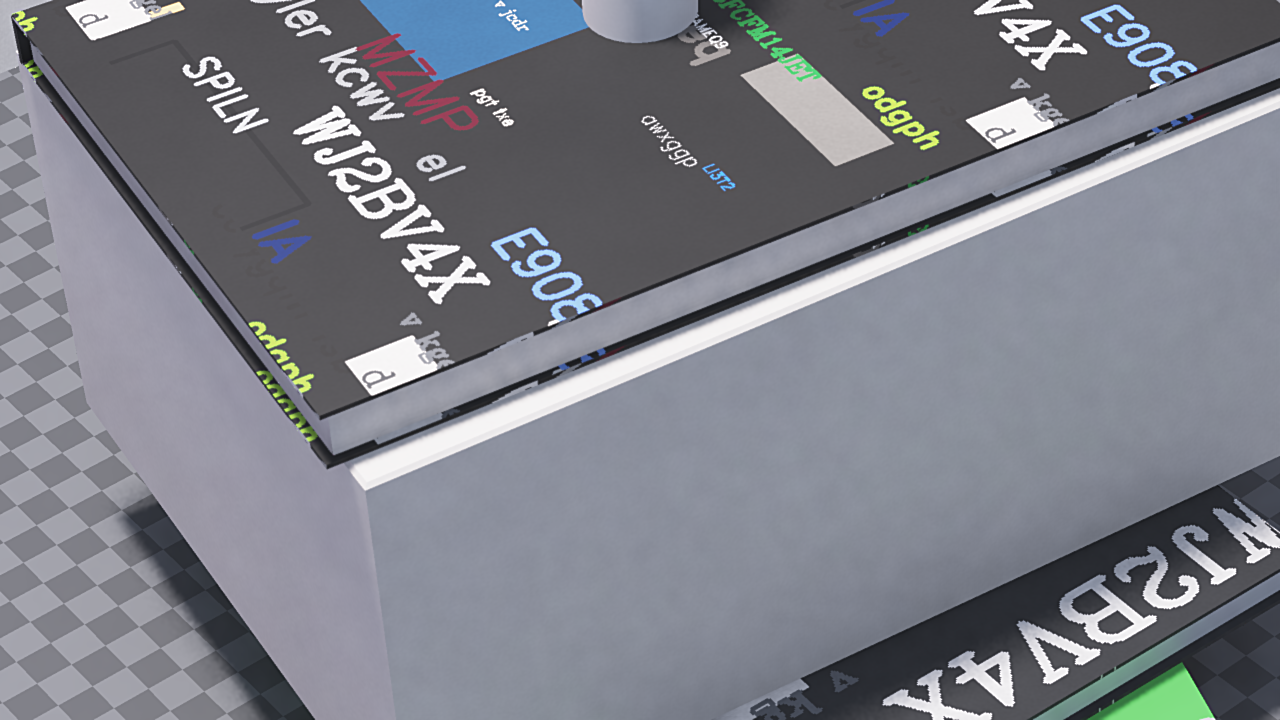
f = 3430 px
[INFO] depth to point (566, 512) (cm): 58
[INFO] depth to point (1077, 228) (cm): 61
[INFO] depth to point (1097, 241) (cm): 62
